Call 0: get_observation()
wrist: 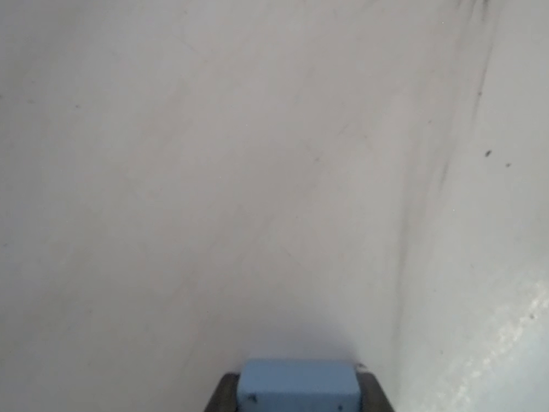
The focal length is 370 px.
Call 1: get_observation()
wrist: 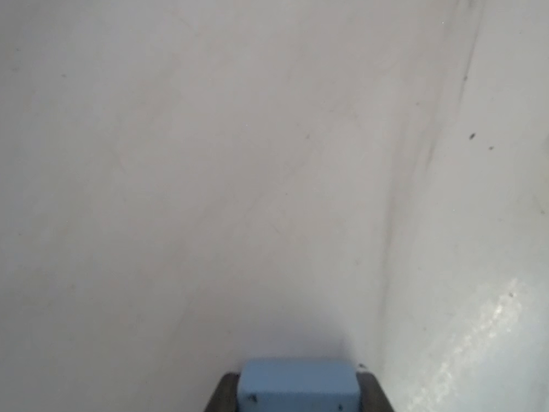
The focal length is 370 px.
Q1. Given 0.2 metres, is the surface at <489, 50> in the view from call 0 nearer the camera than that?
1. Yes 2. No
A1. 1

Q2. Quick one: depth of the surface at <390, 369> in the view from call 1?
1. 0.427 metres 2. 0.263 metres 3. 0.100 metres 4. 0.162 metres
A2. 3

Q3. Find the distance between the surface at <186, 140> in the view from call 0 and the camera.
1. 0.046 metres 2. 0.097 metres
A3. 2

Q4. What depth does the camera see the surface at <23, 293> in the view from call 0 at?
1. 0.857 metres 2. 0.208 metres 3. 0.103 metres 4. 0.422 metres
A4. 3

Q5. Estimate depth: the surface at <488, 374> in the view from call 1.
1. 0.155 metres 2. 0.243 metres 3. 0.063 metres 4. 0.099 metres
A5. 4

